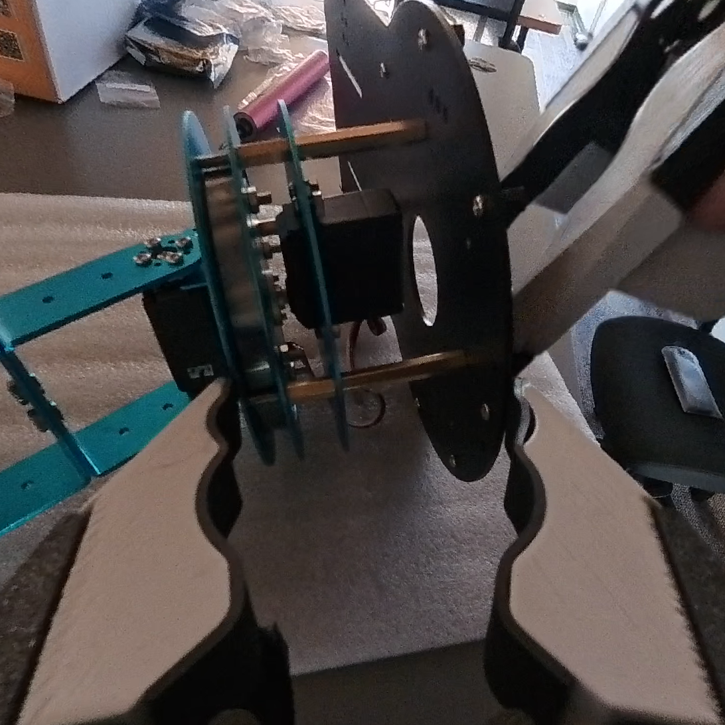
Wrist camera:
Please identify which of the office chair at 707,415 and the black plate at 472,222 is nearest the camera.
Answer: The black plate
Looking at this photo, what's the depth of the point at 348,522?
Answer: 21.3 centimetres
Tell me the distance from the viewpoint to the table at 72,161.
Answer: 36.5 centimetres
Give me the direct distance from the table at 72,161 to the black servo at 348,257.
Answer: 28.1 centimetres
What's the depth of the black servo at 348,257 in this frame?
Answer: 16.9 centimetres
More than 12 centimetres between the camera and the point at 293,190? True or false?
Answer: True
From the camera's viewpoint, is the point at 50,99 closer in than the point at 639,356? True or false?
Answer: True
